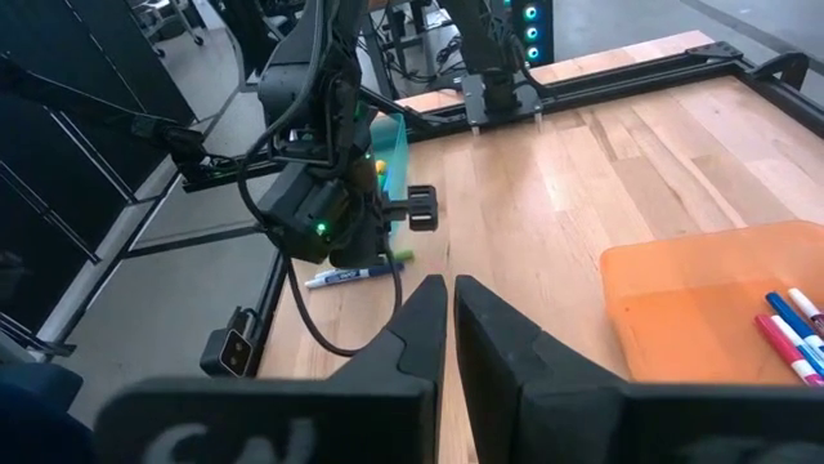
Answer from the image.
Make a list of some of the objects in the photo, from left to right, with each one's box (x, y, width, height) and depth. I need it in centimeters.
1. orange plastic bin: [601, 222, 223, 162]; 40.5 cm
2. red marker: [754, 314, 70, 73]; 33.8 cm
3. blue marker: [765, 293, 59, 72]; 37.9 cm

